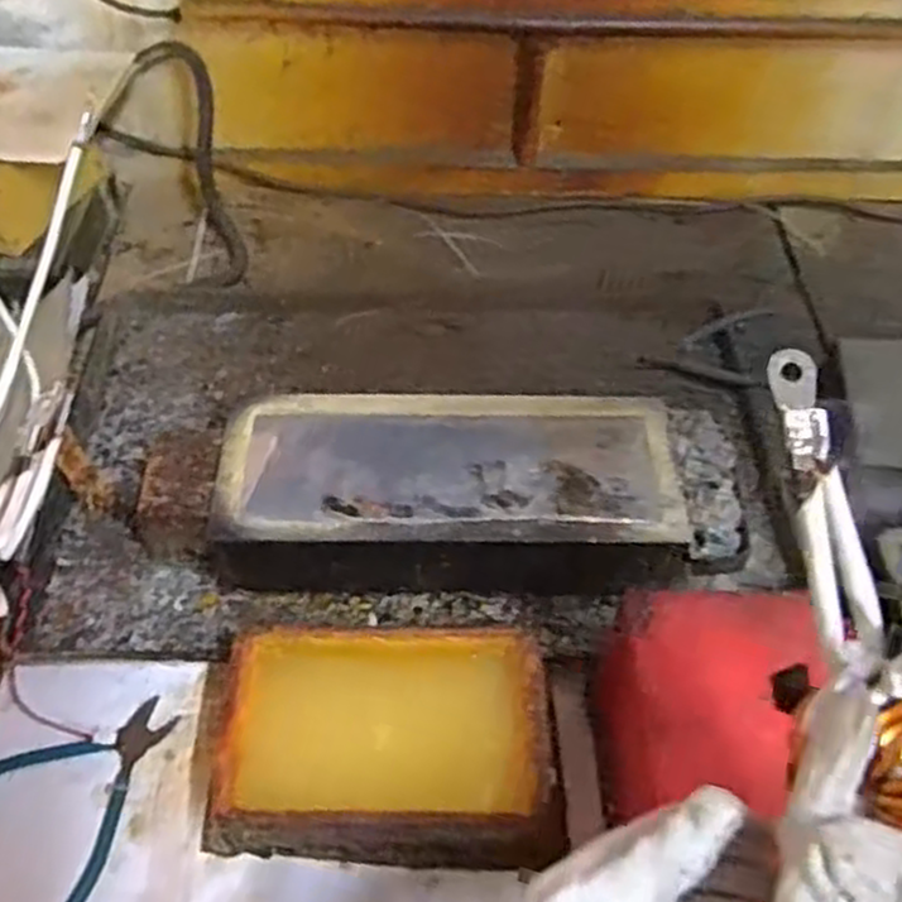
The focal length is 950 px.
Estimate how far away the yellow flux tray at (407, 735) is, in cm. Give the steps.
Endpoints: (216, 749), (554, 749)
True size ≈ 21.8 cm
Apparent size = 554 − 216 = 338 px
Distance from the camera = focal length × true size / apparent size = 950 × 21.8 / 338 = 61.3 cm
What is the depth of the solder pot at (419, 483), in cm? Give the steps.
Endpoints: (214, 492), (685, 498)
True size ≈ 36.3 cm
Apparent size = √((685 − 214)² + (498 − 492)²) = 471 px
Distance from the camera = focal length × true size / apparent size = 950 × 36.3 / 471 = 73.2 cm
